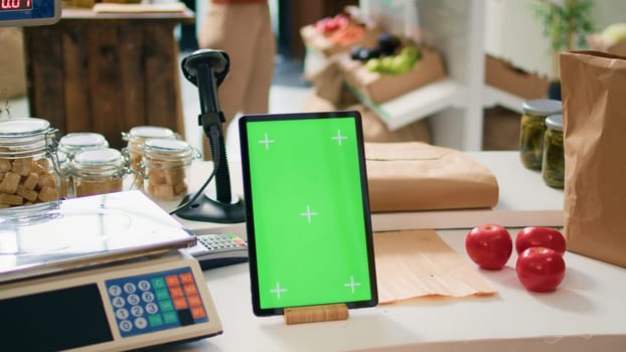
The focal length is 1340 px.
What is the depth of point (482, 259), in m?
1.879
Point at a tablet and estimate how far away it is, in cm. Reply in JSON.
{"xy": [306, 211], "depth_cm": 174.8}
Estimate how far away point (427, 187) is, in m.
2.036
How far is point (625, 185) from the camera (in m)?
1.871
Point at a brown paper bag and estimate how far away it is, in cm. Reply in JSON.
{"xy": [426, 178], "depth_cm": 204.0}
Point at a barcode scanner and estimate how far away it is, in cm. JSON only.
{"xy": [211, 126], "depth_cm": 199.6}
